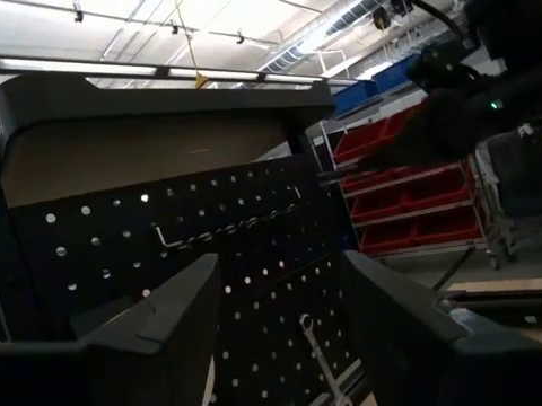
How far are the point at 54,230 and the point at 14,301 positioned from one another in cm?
6.8

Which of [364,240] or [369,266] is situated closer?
[369,266]

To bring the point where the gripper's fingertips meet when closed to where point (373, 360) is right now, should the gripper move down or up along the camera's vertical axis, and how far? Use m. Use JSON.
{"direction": "down", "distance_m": 0.019}

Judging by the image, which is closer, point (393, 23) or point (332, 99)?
point (332, 99)

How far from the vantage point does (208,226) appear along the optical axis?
43.3cm

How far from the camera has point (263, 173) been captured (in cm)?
52.1

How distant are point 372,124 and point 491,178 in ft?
3.80

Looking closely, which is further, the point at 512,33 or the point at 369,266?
the point at 512,33

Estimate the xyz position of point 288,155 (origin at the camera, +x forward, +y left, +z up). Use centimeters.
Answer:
(60.3, -2.8, 7.9)

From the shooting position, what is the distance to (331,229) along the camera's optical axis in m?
0.58

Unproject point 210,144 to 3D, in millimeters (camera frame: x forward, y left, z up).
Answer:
(435, 73, 70)

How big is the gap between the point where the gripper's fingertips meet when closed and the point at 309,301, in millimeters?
423

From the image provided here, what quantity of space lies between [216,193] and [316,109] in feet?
0.59

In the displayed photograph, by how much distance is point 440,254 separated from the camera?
12.193 ft

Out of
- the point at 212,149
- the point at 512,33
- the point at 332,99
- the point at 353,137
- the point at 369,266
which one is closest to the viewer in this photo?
the point at 369,266

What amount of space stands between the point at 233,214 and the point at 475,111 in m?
0.28

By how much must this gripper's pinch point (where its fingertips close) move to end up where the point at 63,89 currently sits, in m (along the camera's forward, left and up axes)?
(0.148, 0.156, 0.103)

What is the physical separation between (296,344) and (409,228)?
3432mm

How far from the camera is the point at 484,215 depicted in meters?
3.32

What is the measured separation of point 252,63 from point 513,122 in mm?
4523

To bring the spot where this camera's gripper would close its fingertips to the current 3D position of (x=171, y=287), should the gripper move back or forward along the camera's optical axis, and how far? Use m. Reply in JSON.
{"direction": "back", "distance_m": 0.031}

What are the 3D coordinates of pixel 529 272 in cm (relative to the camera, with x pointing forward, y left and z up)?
(281.2, -193.1, -52.2)

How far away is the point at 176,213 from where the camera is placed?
0.41 meters

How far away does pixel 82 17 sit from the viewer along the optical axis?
3.15 meters

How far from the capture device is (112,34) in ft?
11.21

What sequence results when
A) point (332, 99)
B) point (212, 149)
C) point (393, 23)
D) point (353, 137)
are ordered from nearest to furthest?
point (212, 149) < point (332, 99) < point (353, 137) < point (393, 23)

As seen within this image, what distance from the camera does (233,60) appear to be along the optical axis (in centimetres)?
439.2
